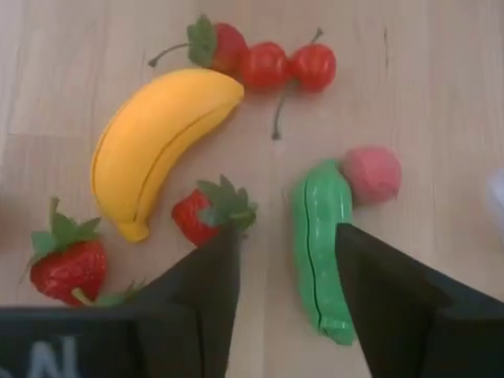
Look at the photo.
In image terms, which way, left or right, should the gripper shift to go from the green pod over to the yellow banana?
left
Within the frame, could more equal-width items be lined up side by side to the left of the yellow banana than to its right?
no
